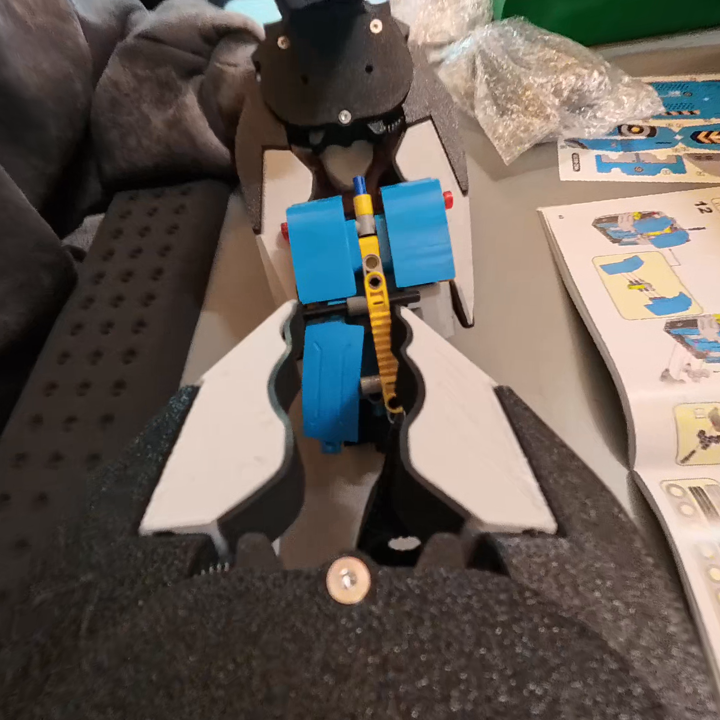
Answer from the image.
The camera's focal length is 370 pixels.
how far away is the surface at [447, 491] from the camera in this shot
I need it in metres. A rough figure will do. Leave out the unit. 0.07
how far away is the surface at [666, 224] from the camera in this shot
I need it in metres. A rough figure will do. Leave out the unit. 0.24
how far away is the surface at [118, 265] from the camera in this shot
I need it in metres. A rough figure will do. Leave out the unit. 0.26
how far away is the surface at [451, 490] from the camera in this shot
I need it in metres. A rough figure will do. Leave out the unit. 0.07
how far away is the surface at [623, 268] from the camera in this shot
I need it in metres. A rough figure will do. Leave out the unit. 0.23
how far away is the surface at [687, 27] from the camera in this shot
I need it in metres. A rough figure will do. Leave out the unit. 0.33
